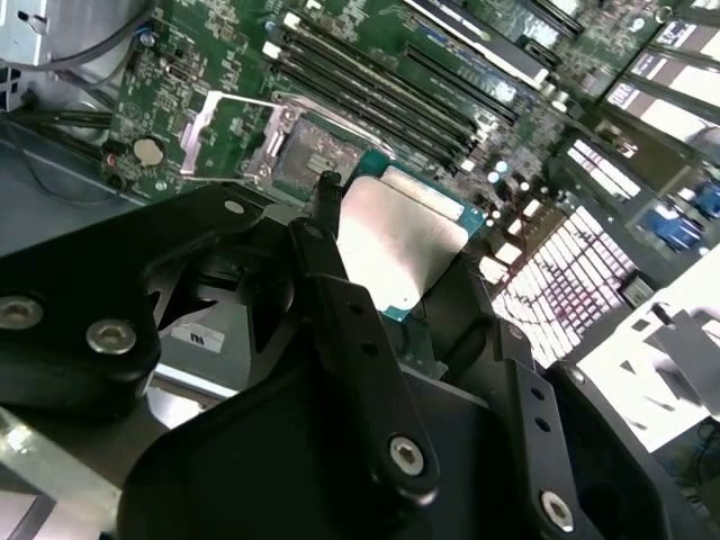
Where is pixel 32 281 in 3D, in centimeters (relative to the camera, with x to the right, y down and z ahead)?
(-4.7, 0.2, 6.4)

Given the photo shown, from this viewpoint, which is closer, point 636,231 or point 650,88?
point 636,231

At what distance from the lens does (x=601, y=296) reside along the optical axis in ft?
0.813

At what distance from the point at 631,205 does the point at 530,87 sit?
0.082 m

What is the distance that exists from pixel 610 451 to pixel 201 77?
12.02 inches

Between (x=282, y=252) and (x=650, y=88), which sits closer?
(x=282, y=252)

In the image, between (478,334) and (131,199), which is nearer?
(478,334)

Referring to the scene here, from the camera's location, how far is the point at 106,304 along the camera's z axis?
66 mm

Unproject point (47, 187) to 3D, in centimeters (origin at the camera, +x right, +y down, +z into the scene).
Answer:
(-21.2, -5.5, 30.2)

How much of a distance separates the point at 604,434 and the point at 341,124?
0.858 feet

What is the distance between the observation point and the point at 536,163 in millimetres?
326

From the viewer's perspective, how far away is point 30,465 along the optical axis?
58 mm

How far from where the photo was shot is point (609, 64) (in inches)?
11.30

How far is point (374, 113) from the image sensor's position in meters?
0.305

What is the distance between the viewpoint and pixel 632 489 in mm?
84

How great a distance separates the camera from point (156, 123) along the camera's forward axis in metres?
0.312

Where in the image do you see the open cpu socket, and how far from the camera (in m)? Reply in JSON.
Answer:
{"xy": [305, 152], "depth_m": 0.319}

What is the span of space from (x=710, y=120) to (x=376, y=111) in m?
0.186
